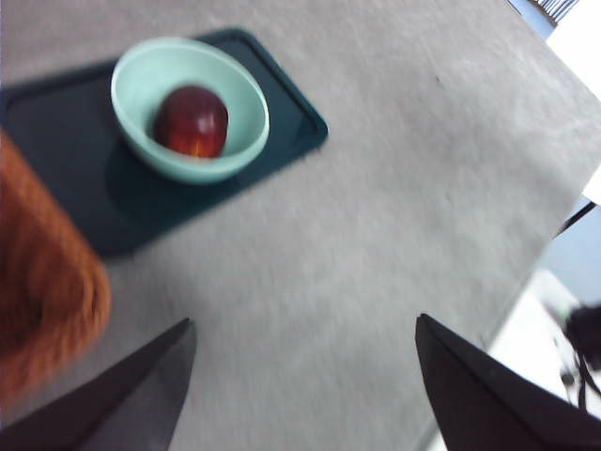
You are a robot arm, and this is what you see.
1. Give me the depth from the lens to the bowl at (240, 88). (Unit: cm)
That's 37.8 centimeters.
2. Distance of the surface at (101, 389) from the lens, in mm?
The depth is 84 millimeters.
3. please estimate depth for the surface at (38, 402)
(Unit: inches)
Approximately 10.3 inches.
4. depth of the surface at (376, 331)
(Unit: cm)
It's about 37.9 centimeters away.
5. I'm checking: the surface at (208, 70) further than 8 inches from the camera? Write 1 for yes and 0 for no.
1
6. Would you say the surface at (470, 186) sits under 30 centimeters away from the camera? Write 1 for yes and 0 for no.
0
